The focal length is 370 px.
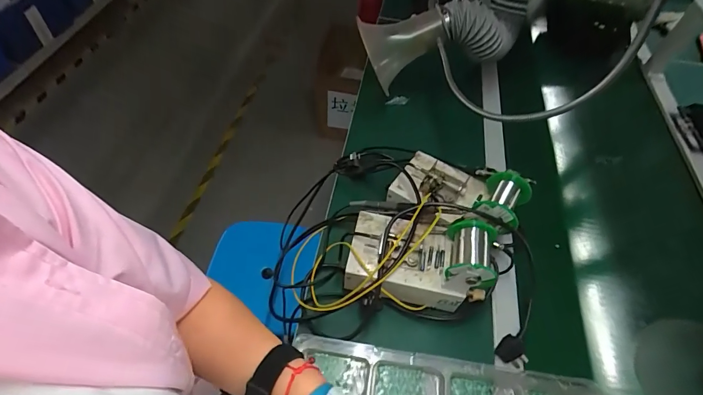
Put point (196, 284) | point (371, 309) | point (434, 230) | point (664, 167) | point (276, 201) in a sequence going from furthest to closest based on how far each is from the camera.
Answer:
point (276, 201)
point (664, 167)
point (434, 230)
point (371, 309)
point (196, 284)

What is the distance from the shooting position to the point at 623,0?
1.051 metres

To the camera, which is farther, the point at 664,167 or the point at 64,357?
the point at 664,167

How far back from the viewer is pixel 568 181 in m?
1.313

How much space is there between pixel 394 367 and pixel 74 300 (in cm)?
39.6

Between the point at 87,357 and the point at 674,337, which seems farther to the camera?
the point at 674,337

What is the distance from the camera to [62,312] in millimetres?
181

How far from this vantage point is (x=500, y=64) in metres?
1.480

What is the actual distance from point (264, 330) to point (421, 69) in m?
0.714

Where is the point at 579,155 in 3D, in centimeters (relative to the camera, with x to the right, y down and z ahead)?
(79.3, -14.5, 128.2)

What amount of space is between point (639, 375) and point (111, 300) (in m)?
0.930

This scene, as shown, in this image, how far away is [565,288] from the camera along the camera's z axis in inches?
25.21

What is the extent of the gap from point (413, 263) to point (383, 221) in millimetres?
87

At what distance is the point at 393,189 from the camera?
650 millimetres

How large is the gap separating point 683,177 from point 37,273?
4.021 feet

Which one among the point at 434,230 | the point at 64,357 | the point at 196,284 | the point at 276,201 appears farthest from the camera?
the point at 276,201

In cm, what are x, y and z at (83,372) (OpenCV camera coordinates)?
(-13.4, 8.7, 18.4)

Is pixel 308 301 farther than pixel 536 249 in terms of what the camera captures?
No

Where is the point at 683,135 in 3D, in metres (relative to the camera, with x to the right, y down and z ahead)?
(0.813, -0.151, 0.901)

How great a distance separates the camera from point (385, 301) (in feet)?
1.930

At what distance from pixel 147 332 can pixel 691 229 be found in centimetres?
111.7

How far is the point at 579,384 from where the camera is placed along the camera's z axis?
1.577 feet

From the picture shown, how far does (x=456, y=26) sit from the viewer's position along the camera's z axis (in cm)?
78.2
